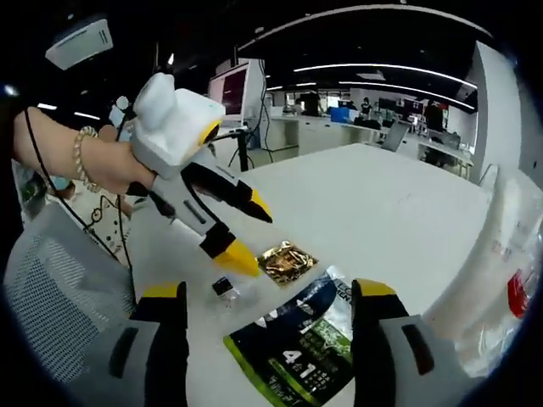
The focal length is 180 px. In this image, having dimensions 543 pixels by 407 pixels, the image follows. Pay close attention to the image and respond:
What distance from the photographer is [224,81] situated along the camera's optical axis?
1.924 ft

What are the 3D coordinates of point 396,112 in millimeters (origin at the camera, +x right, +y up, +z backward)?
(3494, 2513, -3507)

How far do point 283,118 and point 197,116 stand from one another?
339.1 cm

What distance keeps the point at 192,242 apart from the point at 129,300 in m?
0.147

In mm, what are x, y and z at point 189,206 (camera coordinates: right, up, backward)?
(-71, -2, -148)

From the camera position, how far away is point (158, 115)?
0.320 ft

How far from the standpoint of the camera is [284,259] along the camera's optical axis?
0.238m

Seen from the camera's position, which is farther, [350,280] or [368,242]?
[368,242]

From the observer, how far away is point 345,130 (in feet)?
7.532

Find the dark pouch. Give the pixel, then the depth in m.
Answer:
(297, 343), 0.131 m

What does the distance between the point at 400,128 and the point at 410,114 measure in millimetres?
2816

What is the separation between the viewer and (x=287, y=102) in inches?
188.41

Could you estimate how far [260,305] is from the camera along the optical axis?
17.7cm

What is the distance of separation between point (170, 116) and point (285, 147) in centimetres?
376.6

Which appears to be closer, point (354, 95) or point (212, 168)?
point (212, 168)

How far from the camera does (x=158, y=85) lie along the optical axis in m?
0.087

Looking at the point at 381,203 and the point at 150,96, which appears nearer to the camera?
the point at 150,96

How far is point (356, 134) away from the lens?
2.389 metres
